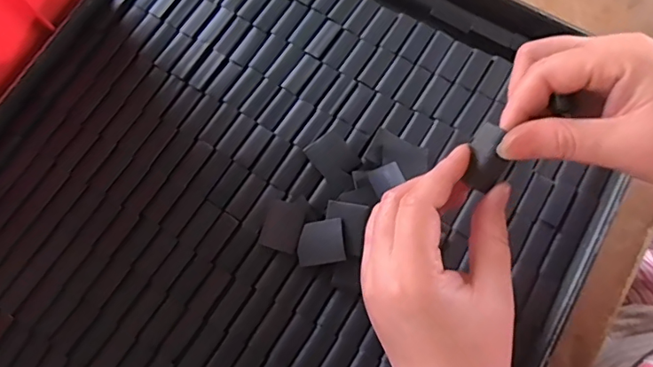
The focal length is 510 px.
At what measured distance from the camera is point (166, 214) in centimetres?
33.6

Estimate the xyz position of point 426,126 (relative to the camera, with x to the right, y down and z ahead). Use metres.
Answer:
(0.068, -0.039, 0.349)

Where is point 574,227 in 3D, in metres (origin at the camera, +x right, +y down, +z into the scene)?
(0.160, 0.028, 0.329)

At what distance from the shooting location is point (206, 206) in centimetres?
33.8

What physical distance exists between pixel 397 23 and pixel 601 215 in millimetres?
191

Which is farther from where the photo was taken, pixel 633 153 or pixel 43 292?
pixel 43 292

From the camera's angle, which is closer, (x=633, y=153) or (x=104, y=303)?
(x=633, y=153)

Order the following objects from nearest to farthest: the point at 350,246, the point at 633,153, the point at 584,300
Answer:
the point at 633,153 < the point at 350,246 < the point at 584,300

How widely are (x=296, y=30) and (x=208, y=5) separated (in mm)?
70

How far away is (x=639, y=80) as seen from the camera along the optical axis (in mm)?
229

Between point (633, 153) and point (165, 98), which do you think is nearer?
point (633, 153)

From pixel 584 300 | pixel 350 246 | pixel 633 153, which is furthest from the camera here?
pixel 584 300

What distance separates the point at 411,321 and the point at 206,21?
26.5 cm

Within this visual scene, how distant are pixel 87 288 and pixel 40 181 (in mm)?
83

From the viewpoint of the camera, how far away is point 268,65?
1.195ft

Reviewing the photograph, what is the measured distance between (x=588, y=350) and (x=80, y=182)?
0.36 metres

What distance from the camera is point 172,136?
0.35 meters

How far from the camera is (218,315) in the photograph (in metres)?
0.32

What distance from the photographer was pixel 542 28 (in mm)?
362

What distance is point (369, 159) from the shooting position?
0.34m

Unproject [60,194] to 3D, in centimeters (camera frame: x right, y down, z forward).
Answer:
(-18.0, 0.8, 34.6)

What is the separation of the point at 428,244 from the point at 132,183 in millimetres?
208

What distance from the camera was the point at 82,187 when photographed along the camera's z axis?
0.34m
